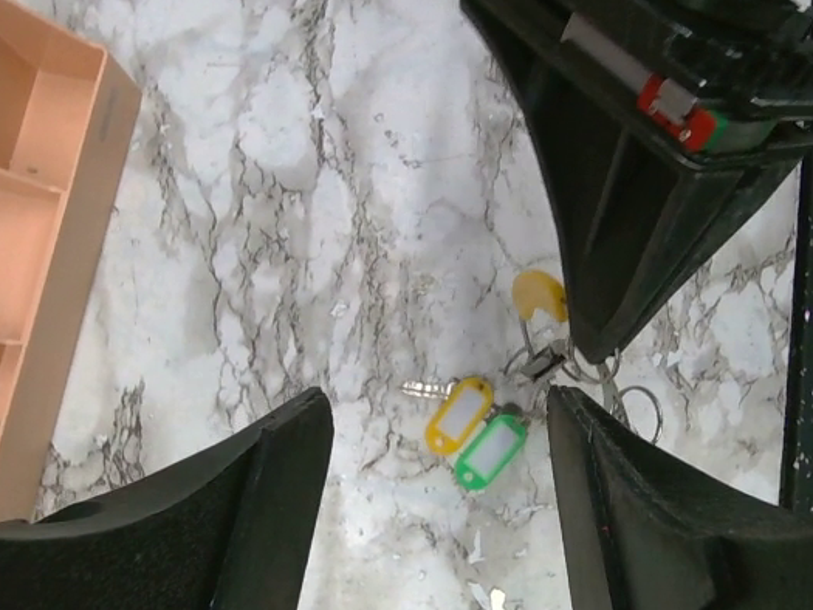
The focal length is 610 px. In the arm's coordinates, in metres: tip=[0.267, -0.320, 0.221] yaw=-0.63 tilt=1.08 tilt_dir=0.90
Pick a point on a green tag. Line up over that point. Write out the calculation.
Green tag: pixel (499, 440)
Where the gripper would land: (427, 426)
Gap right in the picture ≈ 0.041 m
Gap up in the picture ≈ -0.007 m
Picture right, in the arm's axes = (cos(yaw), sin(yaw)) = (cos(-0.63), sin(-0.63)) = (0.808, -0.589)
Picture up, in the arm's axes = (-sin(yaw), cos(yaw)) = (0.589, 0.808)
Move = gap right · picture right + gap up · picture up = 0.041 · (0.808, -0.589) + (-0.007) · (0.589, 0.808) = (0.029, -0.030) m
New position = tip + move = (0.267, -0.320) + (0.029, -0.030) = (0.296, -0.350) m
Length of the move = √(0.029² + (-0.030)²) = 0.042 m
Lined up before moving (within 0.02 m)? 0.042 ≥ 0.02, so no
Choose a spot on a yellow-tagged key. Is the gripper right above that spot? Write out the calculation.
Yellow-tagged key: pixel (468, 404)
Where the gripper would land: (427, 426)
Gap right in the picture ≈ 0.023 m
Gap up in the picture ≈ 0.013 m
Picture right, in the arm's axes = (cos(yaw), sin(yaw)) = (cos(-0.63), sin(-0.63)) = (0.808, -0.589)
Picture up, in the arm's axes = (-sin(yaw), cos(yaw)) = (0.589, 0.808)
Move = gap right · picture right + gap up · picture up = 0.023 · (0.808, -0.589) + 0.013 · (0.589, 0.808) = (0.026, -0.003) m
New position = tip + move = (0.267, -0.320) + (0.026, -0.003) = (0.293, -0.323) m
Length of the move = √(0.026² + (-0.003)²) = 0.026 m
Lined up (within 0.02 m)? 0.026 ≥ 0.02, so no
